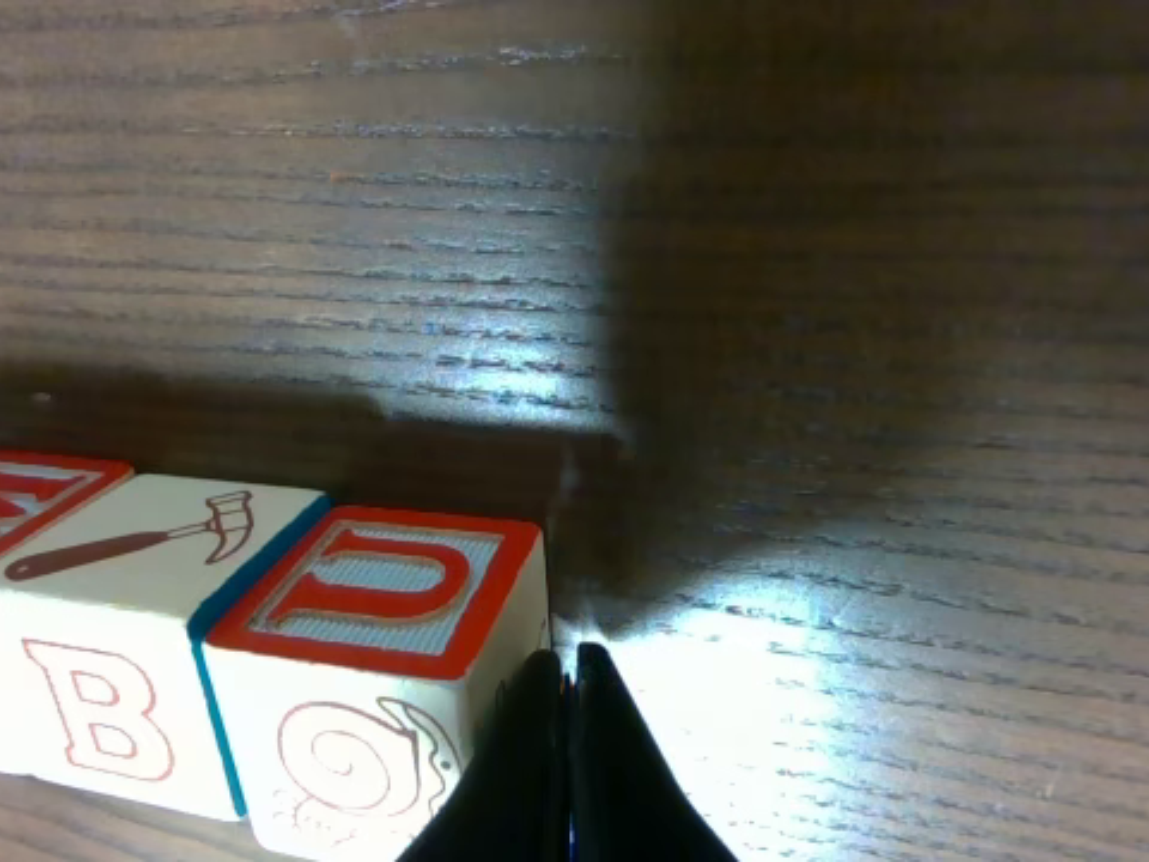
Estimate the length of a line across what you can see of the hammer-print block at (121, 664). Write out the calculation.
Physical size: about 3.9 cm
Edge pixels: (93, 787), (165, 477)
Size in the image = sqrt((165 - 93)^2 + (787 - 477)^2) = 318 px
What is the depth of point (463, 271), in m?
0.09
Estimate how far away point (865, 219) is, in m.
0.07
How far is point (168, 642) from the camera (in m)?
0.08
